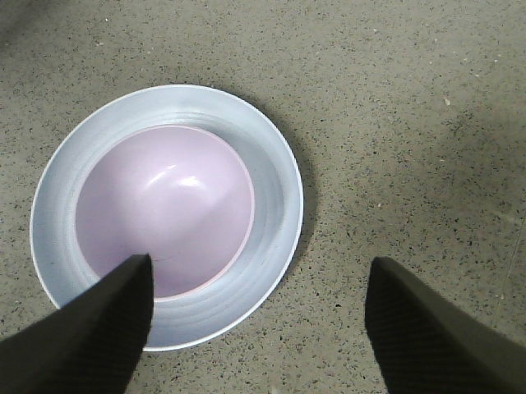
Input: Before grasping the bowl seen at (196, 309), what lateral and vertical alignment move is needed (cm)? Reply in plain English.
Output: In the plane at right angles to the fingers, the tool must move to align with the bowl seen at (196, 309) by 5.1 cm left and 13.7 cm down.
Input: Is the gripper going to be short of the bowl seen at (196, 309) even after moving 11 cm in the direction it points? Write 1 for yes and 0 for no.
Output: 1
